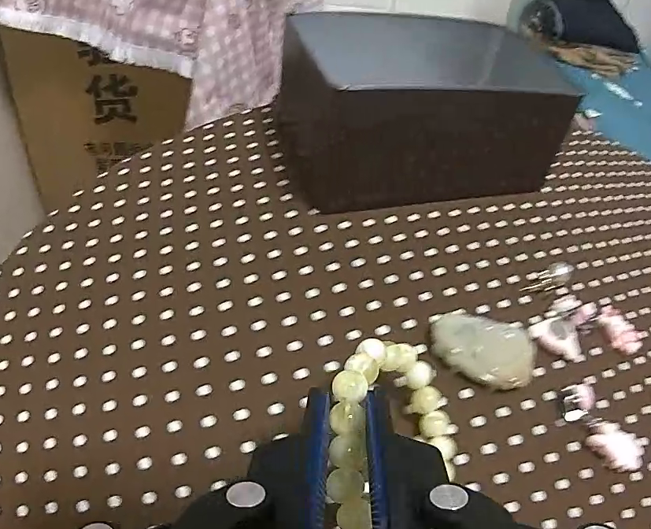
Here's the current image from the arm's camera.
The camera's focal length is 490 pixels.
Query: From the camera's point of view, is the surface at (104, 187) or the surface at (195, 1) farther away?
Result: the surface at (195, 1)
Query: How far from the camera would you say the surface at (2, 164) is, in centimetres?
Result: approximately 79 centimetres
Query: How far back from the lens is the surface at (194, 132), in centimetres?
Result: approximately 27 centimetres
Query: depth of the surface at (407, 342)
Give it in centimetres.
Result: approximately 19 centimetres
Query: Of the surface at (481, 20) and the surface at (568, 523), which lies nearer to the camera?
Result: the surface at (568, 523)
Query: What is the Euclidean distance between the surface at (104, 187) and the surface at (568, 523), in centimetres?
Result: approximately 26 centimetres
